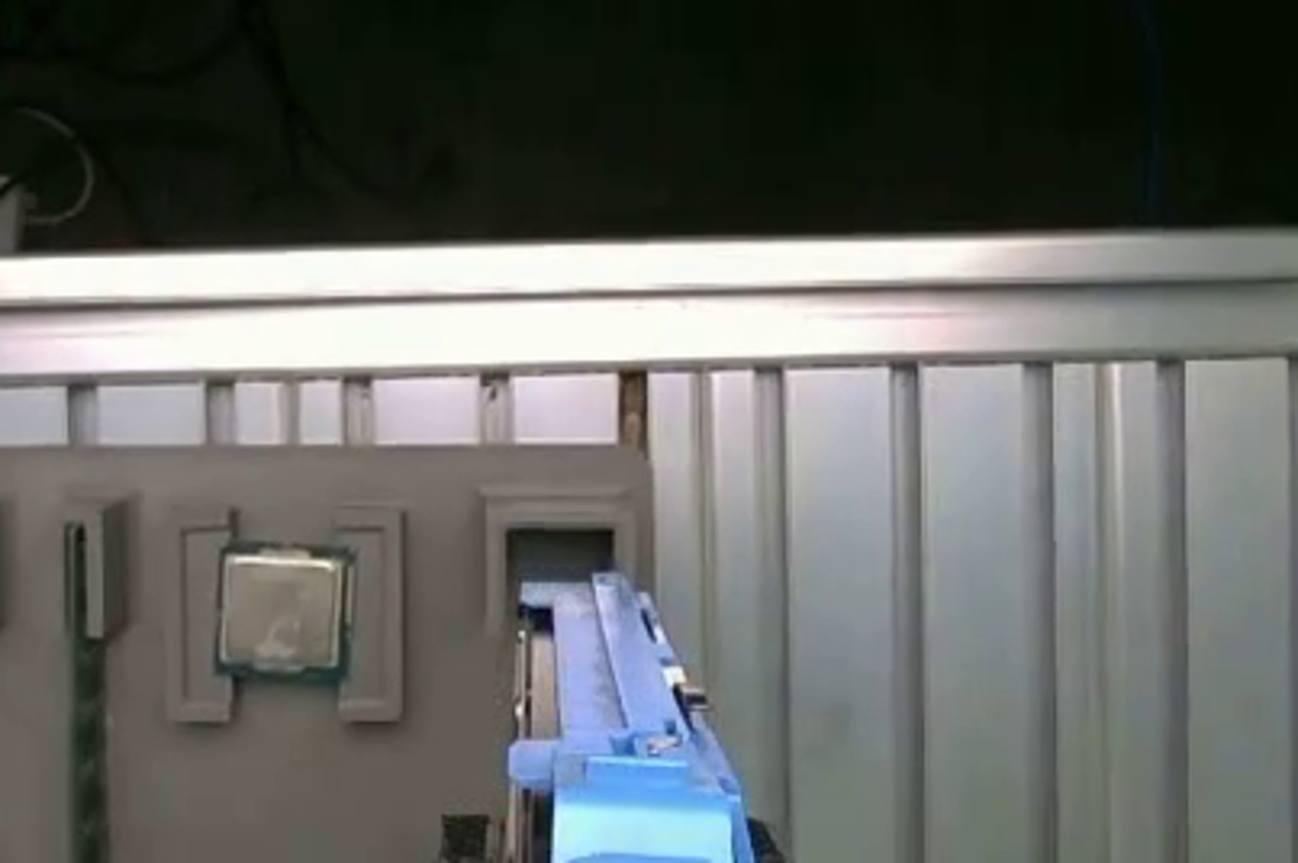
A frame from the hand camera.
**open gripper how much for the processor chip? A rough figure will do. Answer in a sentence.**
It's about 4 cm across.

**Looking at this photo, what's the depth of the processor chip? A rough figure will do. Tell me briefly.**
Approximately 35 cm.

